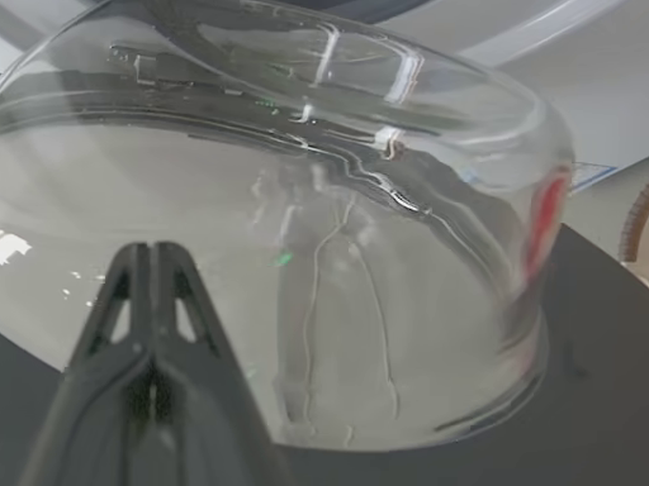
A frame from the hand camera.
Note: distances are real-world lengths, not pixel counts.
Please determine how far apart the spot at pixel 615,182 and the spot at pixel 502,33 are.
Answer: 27.5 cm.
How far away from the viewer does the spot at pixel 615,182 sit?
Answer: 70.2 cm.
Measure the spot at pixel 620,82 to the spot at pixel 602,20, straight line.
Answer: 8.0 cm.
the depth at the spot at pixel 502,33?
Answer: 48.9 cm.
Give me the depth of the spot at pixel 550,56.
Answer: 50.0 cm.
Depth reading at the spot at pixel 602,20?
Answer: 47.0 cm.
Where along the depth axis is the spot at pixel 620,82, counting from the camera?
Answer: 53.7 cm.
